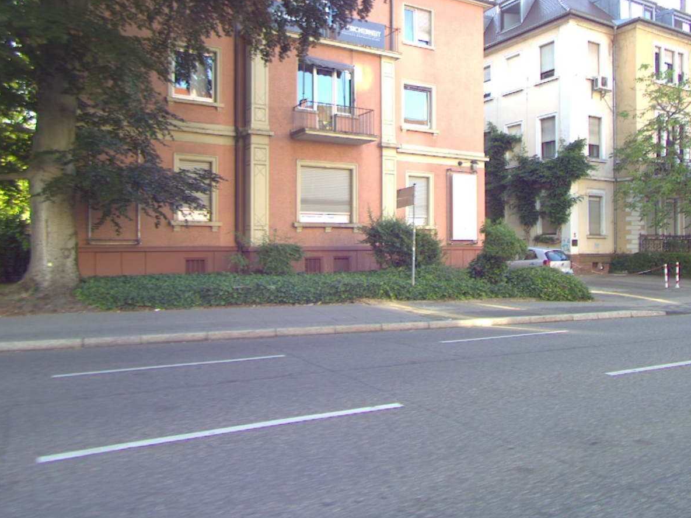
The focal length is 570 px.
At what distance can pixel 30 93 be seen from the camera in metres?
13.6

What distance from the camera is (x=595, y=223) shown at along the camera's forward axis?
92.4ft

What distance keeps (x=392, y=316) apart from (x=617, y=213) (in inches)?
830

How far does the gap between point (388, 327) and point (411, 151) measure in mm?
13041

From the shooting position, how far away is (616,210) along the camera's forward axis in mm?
28212

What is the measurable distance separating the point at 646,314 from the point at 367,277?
662 cm

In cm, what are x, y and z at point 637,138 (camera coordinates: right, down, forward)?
(1224, -487, 2368)

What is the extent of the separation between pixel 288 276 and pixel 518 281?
6566mm

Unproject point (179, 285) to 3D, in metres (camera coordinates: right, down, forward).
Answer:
(-3.93, 0.60, 13.75)

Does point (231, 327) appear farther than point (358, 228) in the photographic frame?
No

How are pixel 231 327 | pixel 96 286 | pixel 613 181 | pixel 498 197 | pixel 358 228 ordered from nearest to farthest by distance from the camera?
pixel 231 327
pixel 96 286
pixel 358 228
pixel 613 181
pixel 498 197

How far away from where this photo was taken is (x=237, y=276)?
14.3 m

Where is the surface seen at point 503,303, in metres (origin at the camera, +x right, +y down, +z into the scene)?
(3.79, 1.01, 13.77)

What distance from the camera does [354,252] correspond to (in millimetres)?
20356

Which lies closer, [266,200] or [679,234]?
[266,200]

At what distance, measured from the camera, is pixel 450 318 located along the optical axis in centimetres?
1212

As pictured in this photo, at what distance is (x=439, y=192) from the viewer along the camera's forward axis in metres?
23.1

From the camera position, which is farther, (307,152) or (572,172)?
(572,172)

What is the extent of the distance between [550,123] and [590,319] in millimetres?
18655

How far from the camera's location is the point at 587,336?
9103mm

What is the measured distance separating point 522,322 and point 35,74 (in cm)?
1130

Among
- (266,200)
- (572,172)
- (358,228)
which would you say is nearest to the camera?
(266,200)

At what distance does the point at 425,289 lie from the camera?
15.3 meters
